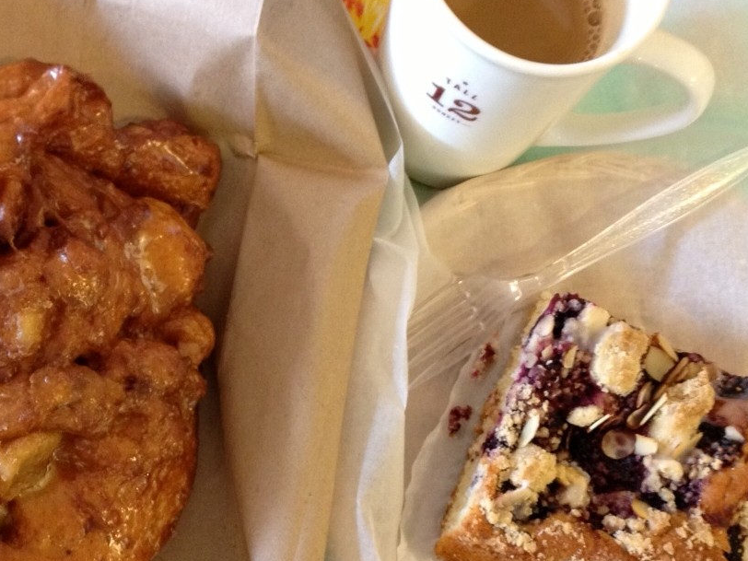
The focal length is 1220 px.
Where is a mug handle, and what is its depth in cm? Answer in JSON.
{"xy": [645, 120], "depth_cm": 38.6}
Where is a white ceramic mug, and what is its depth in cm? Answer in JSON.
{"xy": [504, 87], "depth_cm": 33.6}
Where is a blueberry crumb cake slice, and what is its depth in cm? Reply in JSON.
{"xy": [621, 483], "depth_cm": 38.8}
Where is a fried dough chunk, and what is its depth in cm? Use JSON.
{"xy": [6, 362], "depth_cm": 33.1}
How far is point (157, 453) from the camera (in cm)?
35.3
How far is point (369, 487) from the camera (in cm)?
37.3
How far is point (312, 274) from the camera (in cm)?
36.9
